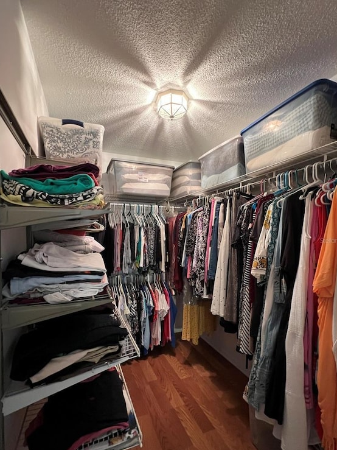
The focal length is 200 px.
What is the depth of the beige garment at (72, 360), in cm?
75.0
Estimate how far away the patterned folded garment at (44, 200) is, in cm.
70.0
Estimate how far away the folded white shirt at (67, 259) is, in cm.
81.8
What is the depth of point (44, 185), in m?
0.728
